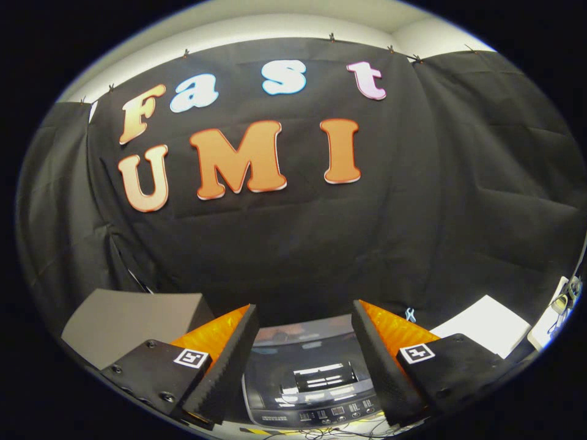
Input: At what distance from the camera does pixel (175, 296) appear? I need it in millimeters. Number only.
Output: 359
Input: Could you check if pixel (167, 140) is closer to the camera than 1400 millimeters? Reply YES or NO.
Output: YES
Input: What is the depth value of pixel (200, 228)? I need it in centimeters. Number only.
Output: 83.9
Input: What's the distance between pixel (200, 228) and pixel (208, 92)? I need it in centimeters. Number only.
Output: 73.0
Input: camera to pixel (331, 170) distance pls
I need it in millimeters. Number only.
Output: 816
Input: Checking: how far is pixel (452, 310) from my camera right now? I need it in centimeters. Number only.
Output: 87.1
